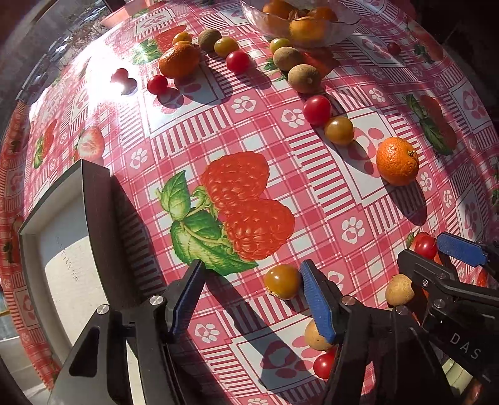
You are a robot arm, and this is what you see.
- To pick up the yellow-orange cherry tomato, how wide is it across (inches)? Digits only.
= 0.9
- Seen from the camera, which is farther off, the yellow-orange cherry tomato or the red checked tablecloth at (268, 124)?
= red checked tablecloth
